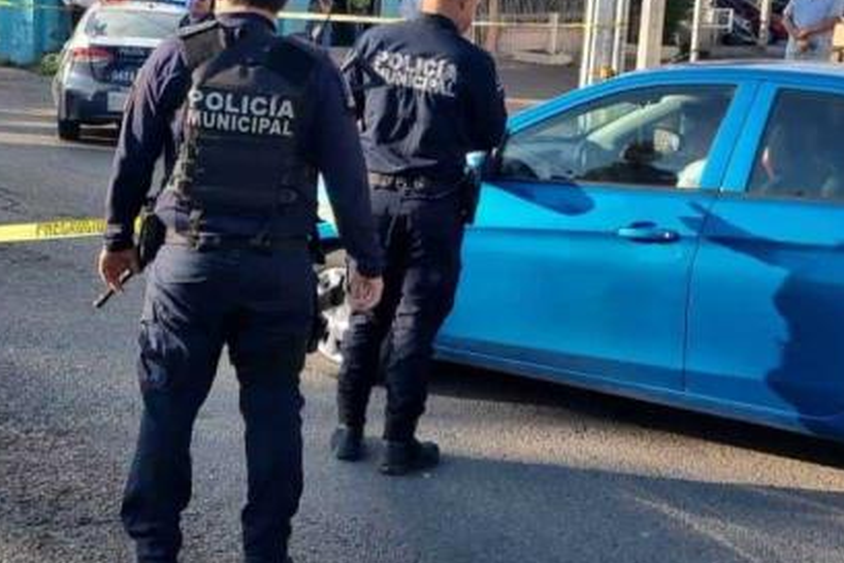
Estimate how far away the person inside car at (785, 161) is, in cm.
506.6
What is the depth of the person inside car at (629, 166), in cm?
543.4
